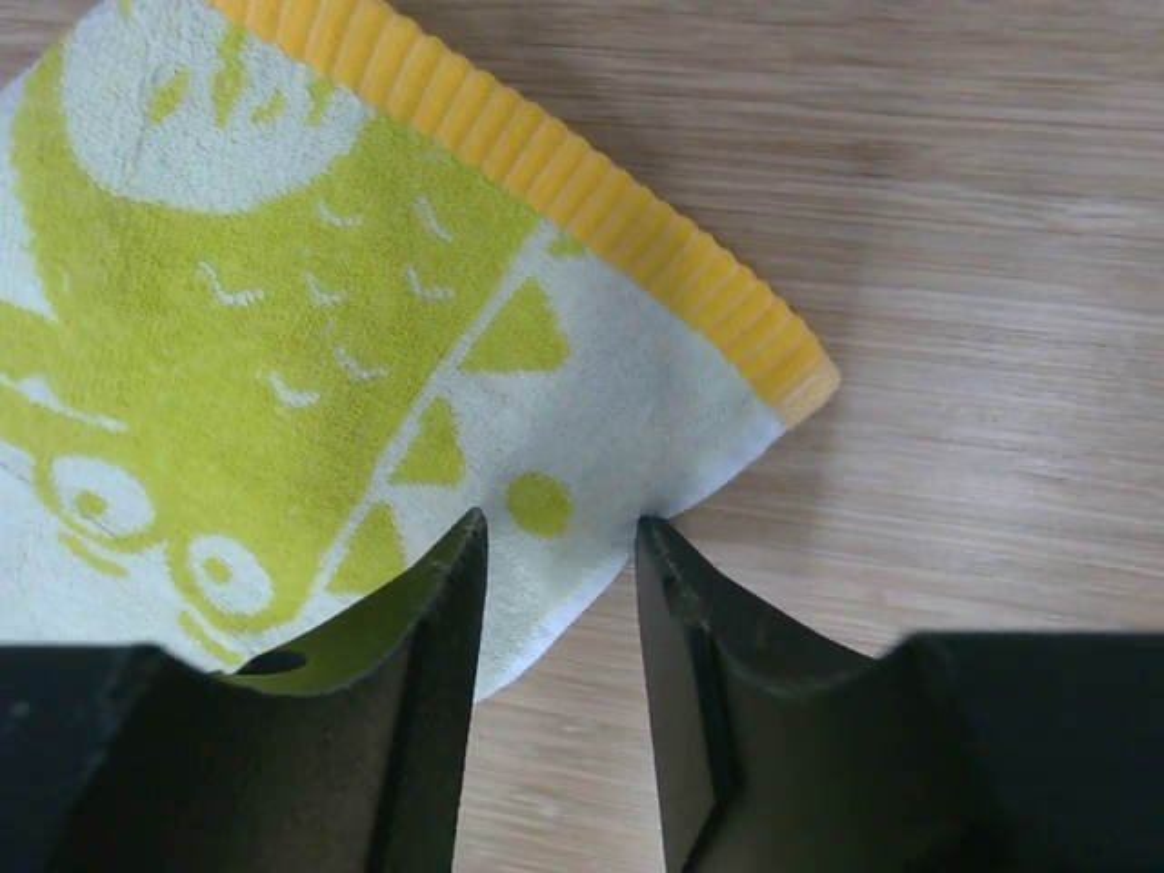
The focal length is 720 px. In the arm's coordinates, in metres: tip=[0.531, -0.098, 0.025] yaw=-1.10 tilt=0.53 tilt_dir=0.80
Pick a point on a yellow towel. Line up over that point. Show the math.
Yellow towel: at (333, 301)
Spot straight below the gripper: (569, 524)
Error right in the picture ≈ -0.045 m
Error up in the picture ≈ 0.045 m
Picture right, in the arm's axes = (cos(yaw), sin(yaw)) = (cos(-1.10), sin(-1.10)) = (0.454, -0.891)
Picture up, in the arm's axes = (-sin(yaw), cos(yaw)) = (0.891, 0.454)
Move = error right × picture right + error up × picture up = -0.045 × (0.454, -0.891) + 0.045 × (0.891, 0.454) = (0.020, 0.061) m
Target = tip + move = (0.531, -0.098) + (0.020, 0.061) = (0.551, -0.037) m
Length of the move = √(0.020² + 0.061²) = 0.064 m
Lined up already (within 0.02 m)? 0.064 ≥ 0.02, so no
